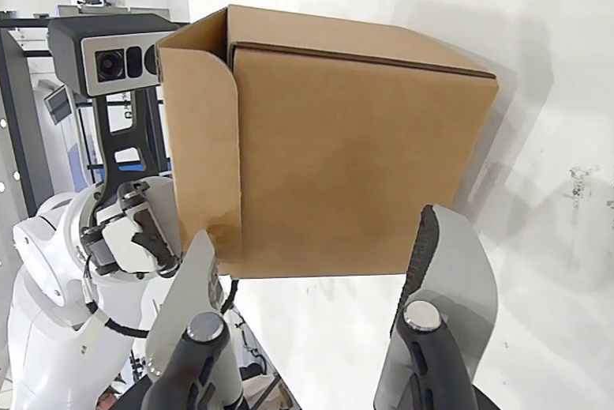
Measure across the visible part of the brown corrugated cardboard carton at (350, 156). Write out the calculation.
Physical size: about 9.7 cm
Endpoints: (168, 132), (462, 171)
Apparent size = sqrt((462 - 168)^2 + (171 - 132)^2) = 297 px
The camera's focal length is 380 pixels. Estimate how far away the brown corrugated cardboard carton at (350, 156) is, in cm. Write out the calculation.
Depth = focal length * physical size / apparent size = 380 * 9.7 / 297 = 12.4 cm
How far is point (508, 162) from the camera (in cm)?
13.6
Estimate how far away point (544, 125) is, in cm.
12.1
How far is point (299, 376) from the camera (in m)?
0.369
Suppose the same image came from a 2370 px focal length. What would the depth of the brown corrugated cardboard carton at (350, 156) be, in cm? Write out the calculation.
Depth = focal length * physical size / apparent size = 2370 * 9.7 / 297 = 77.4 cm
